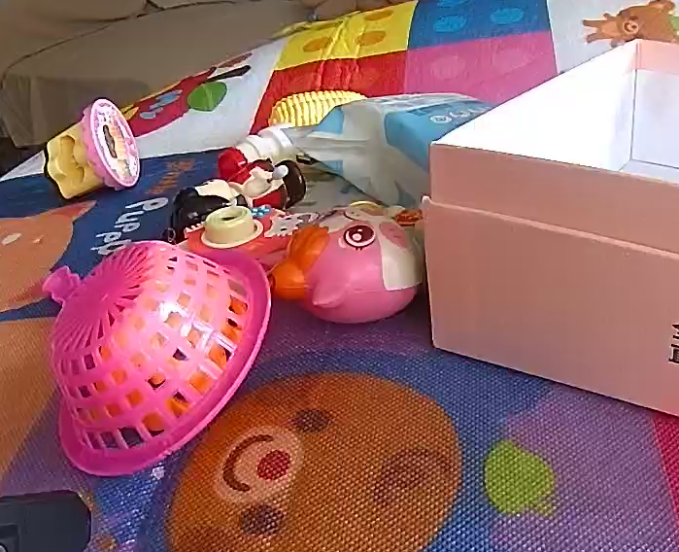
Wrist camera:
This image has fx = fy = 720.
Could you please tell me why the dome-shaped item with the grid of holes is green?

It's actually pink, not green.

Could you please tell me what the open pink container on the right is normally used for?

It is normally used for storing or packing things.

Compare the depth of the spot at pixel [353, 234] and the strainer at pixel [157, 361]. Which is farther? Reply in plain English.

The spot at pixel [353, 234] is further away.

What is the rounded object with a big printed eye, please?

A plastic toy animal.

